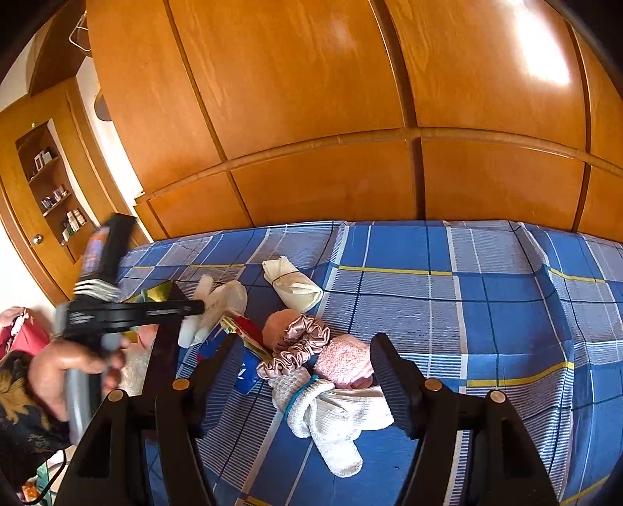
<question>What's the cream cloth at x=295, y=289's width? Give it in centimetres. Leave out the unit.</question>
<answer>4.2</answer>
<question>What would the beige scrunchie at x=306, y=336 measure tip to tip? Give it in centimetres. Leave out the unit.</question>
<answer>7.0</answer>
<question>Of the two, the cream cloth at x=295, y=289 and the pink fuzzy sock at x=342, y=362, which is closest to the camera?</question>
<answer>pink fuzzy sock</answer>
